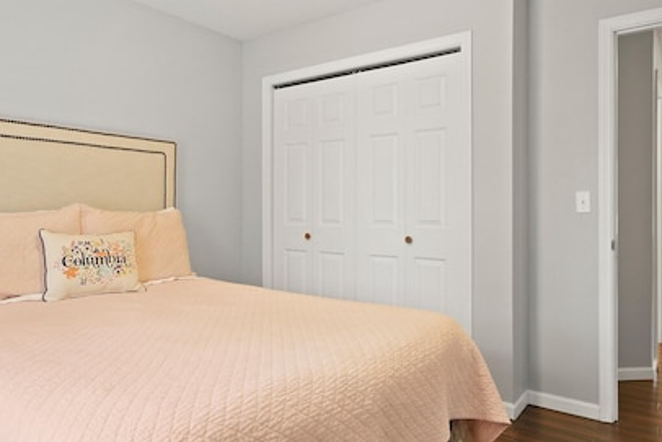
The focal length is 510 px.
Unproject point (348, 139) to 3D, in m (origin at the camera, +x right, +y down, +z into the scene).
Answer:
(0.11, -0.54, 3.31)

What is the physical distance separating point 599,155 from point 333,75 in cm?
171

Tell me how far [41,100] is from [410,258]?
2.24 meters

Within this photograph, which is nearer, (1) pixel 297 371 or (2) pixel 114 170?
(1) pixel 297 371

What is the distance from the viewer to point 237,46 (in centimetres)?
383

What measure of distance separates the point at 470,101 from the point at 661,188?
6.40 ft

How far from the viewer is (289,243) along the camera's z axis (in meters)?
3.64

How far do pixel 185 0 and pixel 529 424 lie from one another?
10.2 feet

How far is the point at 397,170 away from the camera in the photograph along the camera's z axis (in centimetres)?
309

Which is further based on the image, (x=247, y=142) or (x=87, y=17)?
(x=247, y=142)

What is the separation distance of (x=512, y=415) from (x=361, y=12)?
8.27 feet

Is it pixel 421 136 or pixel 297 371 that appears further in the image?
pixel 421 136

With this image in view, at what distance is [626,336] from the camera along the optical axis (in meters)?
3.33

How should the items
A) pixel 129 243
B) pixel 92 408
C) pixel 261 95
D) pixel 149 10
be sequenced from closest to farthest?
1. pixel 92 408
2. pixel 129 243
3. pixel 149 10
4. pixel 261 95

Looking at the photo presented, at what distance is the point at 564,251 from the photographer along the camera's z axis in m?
2.77

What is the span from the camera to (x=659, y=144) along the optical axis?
11.9 ft

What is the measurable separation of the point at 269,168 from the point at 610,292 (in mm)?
2313

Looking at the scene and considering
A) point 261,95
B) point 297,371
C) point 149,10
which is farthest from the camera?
point 261,95

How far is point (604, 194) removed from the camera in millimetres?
2626

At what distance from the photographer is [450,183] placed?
9.41ft

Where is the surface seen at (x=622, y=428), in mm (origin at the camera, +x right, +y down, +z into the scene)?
(1437, 1020, 2564)

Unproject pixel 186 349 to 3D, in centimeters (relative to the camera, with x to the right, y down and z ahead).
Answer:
(-41, 37, 145)

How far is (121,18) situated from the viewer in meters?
3.03
